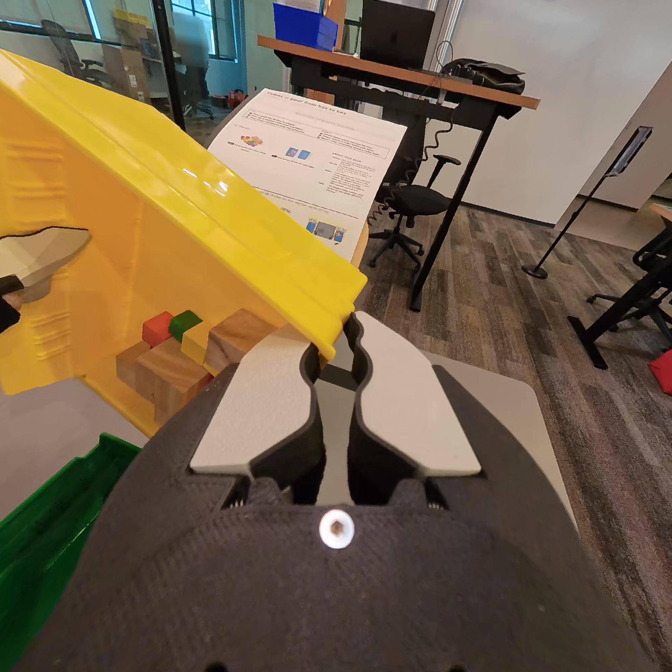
Query: I'd like the distance from the camera to the spot at pixel x=61, y=472. Measure in meters.
Result: 0.30
Query: Quick one: depth of the spot at pixel x=297, y=271, in meters?
Result: 0.13
Query: Find which of the spot at pixel x=456, y=236 and the spot at pixel x=480, y=204 lies farther from the camera.
Result: spot at pixel x=480, y=204
Query: For this photo, is the spot at pixel x=630, y=265 or the spot at pixel x=564, y=317 closer to the camera?
Result: spot at pixel x=564, y=317
Query: Find the distance between the spot at pixel x=605, y=32 and the camera. Measure in meters.
Result: 2.81
Query: Estimate how far the spot at pixel x=456, y=236 lies from the spot at pixel x=480, y=204 in the physical scene. Measure in meters.
Result: 1.32
Query: Give an estimate of the distance between the spot at pixel x=564, y=317 and the spot at pixel x=605, y=32. Measure in meters.
Result: 3.03
